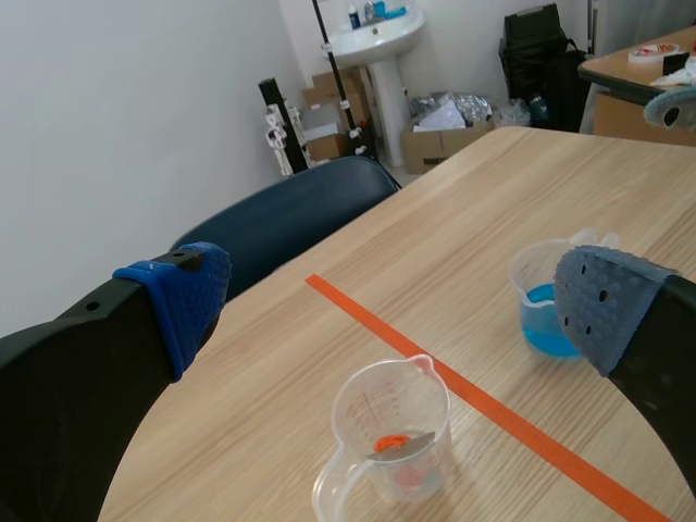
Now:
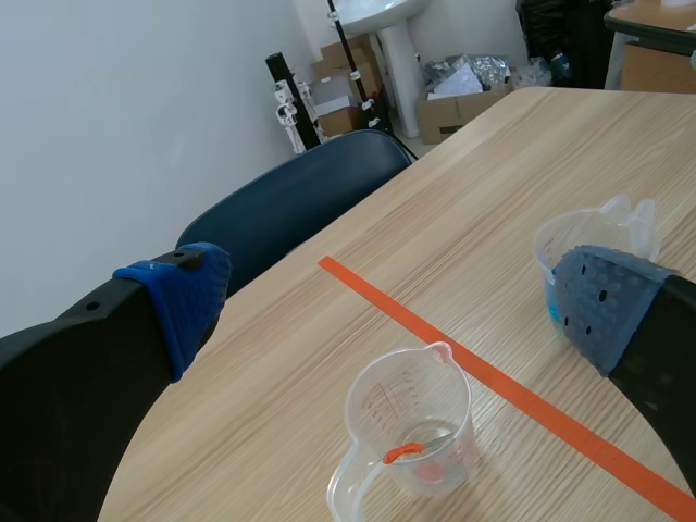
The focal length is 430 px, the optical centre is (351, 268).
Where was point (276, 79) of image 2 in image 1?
[268, 103]
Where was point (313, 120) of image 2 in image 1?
[302, 144]
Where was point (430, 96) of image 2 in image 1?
[415, 128]
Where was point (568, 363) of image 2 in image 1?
[539, 381]
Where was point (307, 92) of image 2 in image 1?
[297, 118]
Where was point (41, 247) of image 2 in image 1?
[24, 253]
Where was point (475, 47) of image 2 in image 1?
[460, 85]
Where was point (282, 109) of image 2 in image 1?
[272, 132]
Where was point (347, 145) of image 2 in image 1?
[337, 169]
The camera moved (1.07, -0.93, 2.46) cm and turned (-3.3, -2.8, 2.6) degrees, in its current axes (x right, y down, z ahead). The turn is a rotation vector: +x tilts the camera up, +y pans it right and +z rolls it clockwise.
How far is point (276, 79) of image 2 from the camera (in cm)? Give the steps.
Match in image 1: (268, 103)
Lens distortion: small
Without the rotation = (268, 103) rotated by (3.3, 2.8, -2.6) degrees = (280, 79)
Shift in x = 280 - 276 = 4 px, too small to triangulate
Depth ≈ 181.9 cm
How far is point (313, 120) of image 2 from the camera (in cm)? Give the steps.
Match in image 1: (302, 144)
Lens distortion: small
Without the rotation = (302, 144) rotated by (3.3, 2.8, -2.6) degrees = (316, 119)
Shift in x = 316 - 313 = 3 px, too small to triangulate
Depth ≈ 208.7 cm
